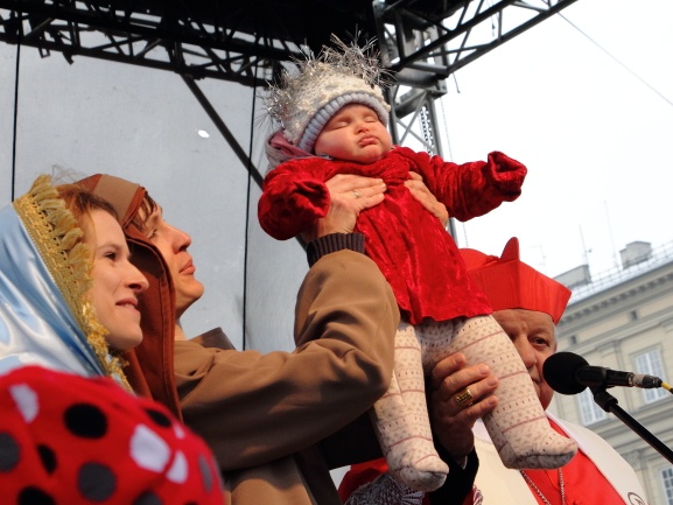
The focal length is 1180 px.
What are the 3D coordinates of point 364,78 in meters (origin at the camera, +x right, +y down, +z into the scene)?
(0.07, -0.46, 3.13)

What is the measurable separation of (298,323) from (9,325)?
2.92ft

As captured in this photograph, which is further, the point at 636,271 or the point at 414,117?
the point at 636,271

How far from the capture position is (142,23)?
18.1ft

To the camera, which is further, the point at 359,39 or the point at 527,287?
the point at 359,39

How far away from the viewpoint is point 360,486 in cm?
305

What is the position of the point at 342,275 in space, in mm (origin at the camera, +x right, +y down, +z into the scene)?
(12, 50, 2523)

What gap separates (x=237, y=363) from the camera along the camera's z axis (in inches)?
93.8

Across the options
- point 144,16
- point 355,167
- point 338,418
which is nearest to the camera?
point 338,418

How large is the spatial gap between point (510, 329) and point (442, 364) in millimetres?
1206

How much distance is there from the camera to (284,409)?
2287 millimetres

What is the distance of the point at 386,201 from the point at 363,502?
0.75 m

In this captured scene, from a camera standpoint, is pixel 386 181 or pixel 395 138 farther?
pixel 395 138

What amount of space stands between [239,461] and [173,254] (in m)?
0.60

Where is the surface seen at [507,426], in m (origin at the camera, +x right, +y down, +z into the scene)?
(0.39, 0.39, 2.66)

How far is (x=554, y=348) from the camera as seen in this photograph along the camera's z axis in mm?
3997

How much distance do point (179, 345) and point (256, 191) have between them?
9.25ft

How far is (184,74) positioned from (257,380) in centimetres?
341

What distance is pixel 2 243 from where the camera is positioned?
78.2 inches

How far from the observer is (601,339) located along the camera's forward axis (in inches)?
951

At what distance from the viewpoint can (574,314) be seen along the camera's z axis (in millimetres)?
24467

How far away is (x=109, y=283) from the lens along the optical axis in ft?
6.75

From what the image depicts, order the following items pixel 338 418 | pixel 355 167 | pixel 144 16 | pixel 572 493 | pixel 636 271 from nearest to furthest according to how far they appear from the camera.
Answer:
pixel 338 418 < pixel 355 167 < pixel 572 493 < pixel 144 16 < pixel 636 271
